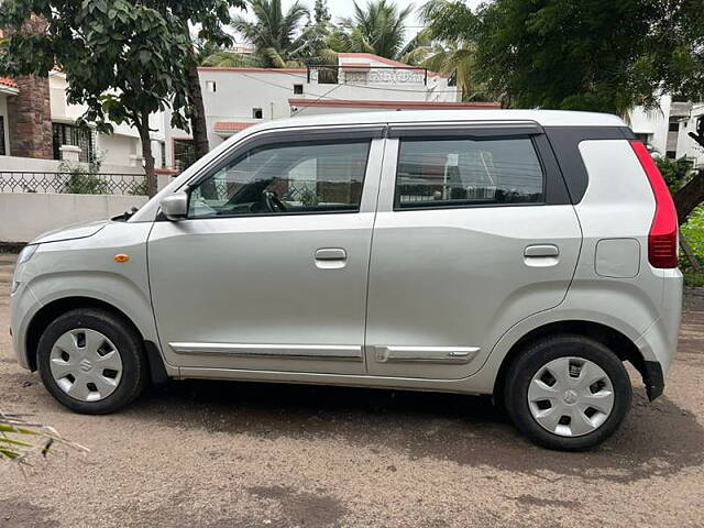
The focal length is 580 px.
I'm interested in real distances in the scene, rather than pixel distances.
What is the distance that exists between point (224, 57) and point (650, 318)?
30083mm

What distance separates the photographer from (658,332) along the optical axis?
326cm

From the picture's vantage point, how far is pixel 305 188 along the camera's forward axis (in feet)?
11.9

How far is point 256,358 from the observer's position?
360 centimetres

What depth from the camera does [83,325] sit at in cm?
372

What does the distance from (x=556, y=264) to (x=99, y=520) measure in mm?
2680

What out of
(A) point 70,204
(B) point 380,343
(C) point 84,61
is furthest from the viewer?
(A) point 70,204

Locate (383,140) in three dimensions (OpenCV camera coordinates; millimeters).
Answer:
(191, -752, 3521)

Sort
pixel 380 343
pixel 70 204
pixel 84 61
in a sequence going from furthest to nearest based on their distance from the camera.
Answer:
1. pixel 70 204
2. pixel 84 61
3. pixel 380 343

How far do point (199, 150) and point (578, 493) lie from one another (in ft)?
28.7

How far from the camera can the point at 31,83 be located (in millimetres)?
18422

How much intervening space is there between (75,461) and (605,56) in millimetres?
7777

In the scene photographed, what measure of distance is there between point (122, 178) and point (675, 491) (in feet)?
39.3

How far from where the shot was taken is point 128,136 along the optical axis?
26016mm

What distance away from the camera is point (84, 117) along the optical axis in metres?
10.1

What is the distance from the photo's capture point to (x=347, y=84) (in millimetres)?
17859

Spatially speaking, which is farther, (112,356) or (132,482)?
(112,356)

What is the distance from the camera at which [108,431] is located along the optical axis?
11.9 ft

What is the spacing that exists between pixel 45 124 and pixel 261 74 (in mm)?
7312

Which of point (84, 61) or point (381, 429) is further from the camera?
point (84, 61)

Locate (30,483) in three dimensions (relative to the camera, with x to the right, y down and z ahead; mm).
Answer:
(-1692, 1154, 3045)

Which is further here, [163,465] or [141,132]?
[141,132]

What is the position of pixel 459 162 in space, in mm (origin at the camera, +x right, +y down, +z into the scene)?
(642, -609, 3467)
